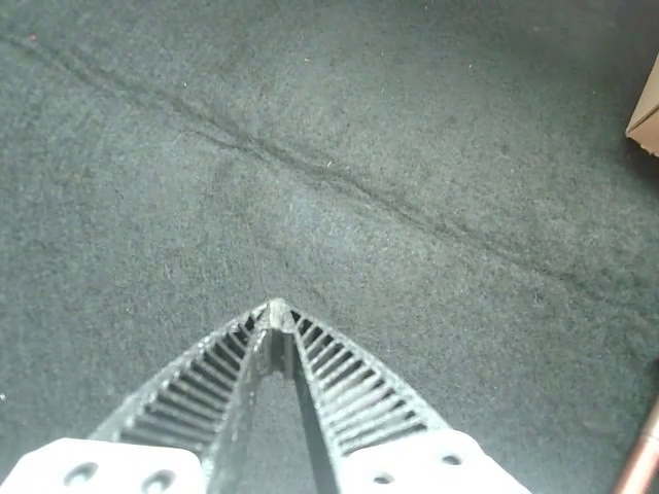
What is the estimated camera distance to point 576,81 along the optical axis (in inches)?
8.99

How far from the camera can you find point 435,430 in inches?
3.14

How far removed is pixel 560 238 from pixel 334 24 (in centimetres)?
13.7

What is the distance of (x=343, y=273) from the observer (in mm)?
174

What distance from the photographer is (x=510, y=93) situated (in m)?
0.219

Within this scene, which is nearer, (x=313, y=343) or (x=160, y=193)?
(x=313, y=343)

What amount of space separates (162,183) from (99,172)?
0.023 m

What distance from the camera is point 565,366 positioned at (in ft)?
0.577

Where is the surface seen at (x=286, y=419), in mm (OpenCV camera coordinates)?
(-11, 58, 152)

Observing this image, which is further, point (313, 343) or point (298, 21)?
point (298, 21)

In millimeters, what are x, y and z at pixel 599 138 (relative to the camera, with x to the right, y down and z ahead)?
(130, -47, 218)

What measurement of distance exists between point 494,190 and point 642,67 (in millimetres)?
123

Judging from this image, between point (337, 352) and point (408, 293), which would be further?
point (408, 293)

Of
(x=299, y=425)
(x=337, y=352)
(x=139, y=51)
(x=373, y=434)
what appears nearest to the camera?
(x=373, y=434)

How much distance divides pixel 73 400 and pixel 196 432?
0.281 ft

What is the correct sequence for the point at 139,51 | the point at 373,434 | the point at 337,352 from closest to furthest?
the point at 373,434, the point at 337,352, the point at 139,51

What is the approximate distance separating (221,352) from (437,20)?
7.65 inches

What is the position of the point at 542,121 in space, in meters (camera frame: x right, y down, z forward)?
(0.102, -0.054, 0.216)

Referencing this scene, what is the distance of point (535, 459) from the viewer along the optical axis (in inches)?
6.36

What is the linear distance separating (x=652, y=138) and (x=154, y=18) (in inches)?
9.04

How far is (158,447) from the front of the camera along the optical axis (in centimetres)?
7.8

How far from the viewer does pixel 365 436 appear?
0.081 metres

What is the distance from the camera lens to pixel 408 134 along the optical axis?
20.2cm
